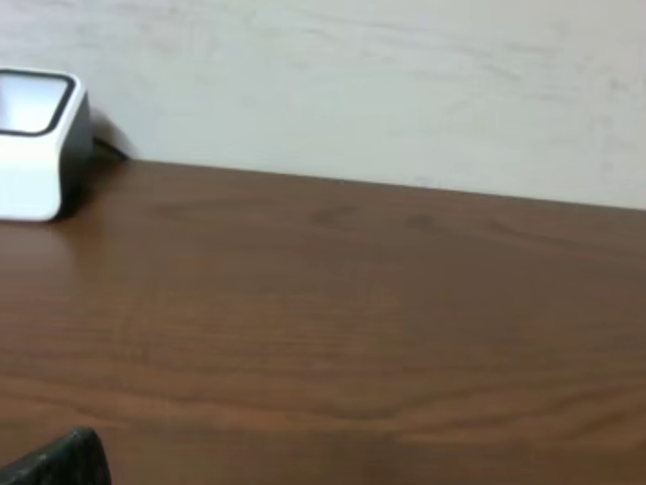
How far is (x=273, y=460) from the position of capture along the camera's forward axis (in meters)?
0.30

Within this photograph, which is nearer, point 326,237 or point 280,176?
point 326,237

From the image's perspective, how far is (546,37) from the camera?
0.54 m

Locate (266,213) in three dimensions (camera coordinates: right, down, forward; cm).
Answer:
(-4.8, -2.5, 54.2)

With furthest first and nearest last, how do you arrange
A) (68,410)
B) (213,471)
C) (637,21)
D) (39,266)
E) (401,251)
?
(637,21), (401,251), (39,266), (68,410), (213,471)

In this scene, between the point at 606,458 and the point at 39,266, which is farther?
the point at 39,266

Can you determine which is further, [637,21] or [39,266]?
[637,21]

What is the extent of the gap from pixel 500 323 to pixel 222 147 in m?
0.33

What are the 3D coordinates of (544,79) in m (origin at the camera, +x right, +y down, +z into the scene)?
(0.216, -0.159, 0.562)

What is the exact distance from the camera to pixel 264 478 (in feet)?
0.95

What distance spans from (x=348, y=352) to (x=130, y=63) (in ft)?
1.19

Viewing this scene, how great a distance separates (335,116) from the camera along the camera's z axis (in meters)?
0.59

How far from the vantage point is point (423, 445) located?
1.027 ft

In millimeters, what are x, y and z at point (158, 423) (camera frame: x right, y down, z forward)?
(-85, 95, 319)

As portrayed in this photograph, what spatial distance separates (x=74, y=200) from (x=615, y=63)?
1.681 ft

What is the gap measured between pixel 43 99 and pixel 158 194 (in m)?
0.12

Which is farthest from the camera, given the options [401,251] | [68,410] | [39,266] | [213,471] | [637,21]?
[637,21]

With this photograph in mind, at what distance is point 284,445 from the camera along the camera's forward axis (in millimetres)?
310

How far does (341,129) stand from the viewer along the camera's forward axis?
0.60 meters

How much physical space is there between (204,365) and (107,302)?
0.300 ft

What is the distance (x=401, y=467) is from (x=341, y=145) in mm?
372

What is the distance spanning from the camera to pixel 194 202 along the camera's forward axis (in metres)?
0.55

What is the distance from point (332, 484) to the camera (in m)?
0.29
